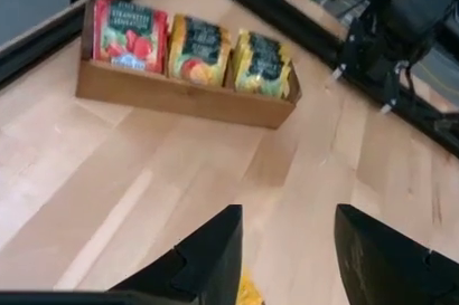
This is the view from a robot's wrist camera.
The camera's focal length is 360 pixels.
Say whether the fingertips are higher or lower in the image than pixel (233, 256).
higher

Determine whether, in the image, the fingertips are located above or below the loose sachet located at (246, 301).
above

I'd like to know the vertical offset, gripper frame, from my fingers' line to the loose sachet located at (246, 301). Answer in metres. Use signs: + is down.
+0.179

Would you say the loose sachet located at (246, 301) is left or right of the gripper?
left

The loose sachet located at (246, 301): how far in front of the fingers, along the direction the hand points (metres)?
0.169

